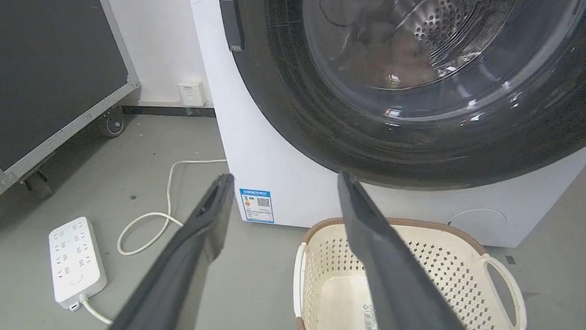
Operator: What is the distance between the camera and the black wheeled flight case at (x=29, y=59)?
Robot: About 66.0 centimetres from the camera.
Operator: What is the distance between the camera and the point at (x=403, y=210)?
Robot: About 52.7 centimetres from the camera.
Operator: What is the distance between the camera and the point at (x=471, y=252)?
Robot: About 42.9 centimetres from the camera.
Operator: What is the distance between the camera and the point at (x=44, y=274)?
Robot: About 59.1 centimetres from the camera.
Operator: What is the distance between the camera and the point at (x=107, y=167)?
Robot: About 91.1 centimetres from the camera.
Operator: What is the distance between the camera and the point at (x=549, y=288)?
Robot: About 50.9 centimetres from the camera.
